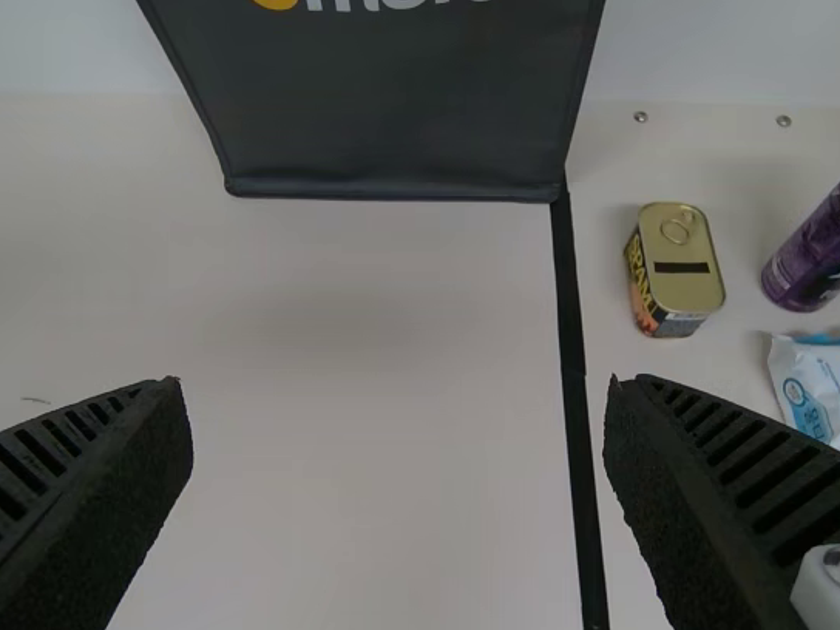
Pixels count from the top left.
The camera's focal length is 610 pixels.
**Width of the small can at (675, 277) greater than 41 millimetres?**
Yep

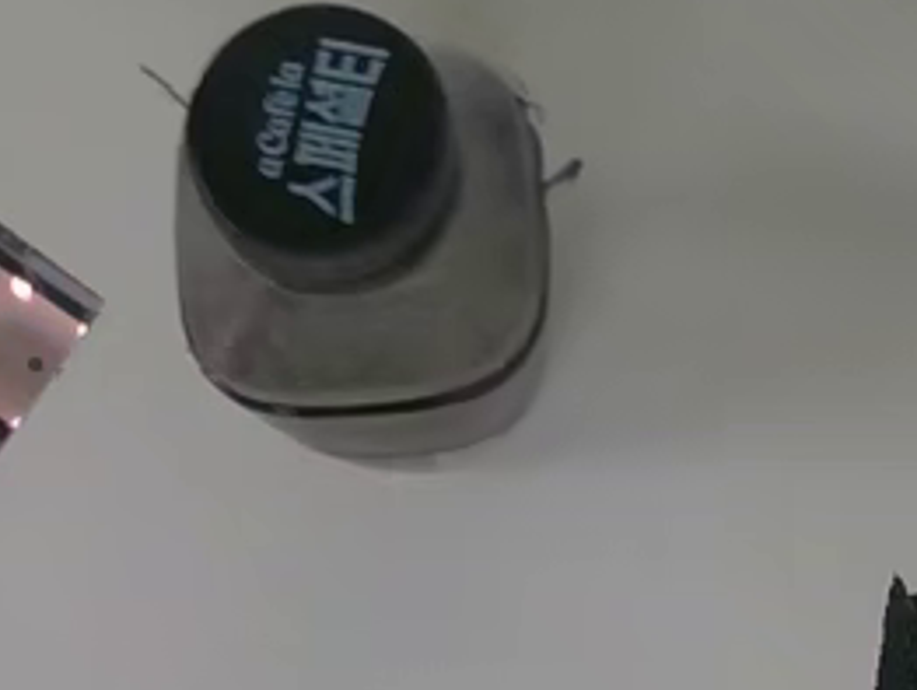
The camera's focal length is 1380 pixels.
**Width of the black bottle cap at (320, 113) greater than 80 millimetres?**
Nope

